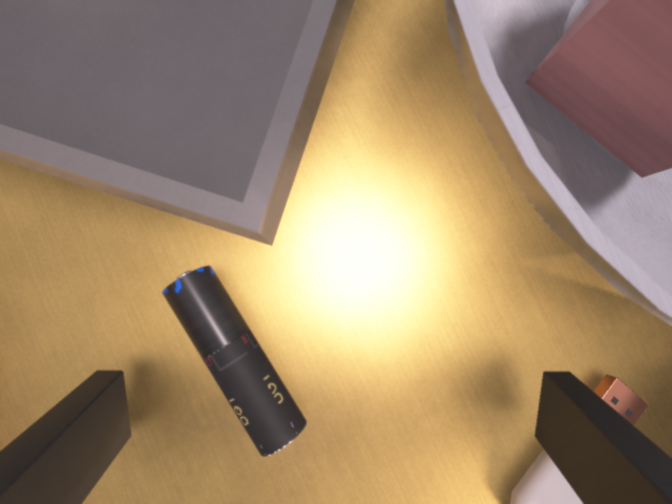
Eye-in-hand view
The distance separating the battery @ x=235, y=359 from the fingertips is 3cm.
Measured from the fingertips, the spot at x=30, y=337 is 9cm away.
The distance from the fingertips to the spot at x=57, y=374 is 8cm.
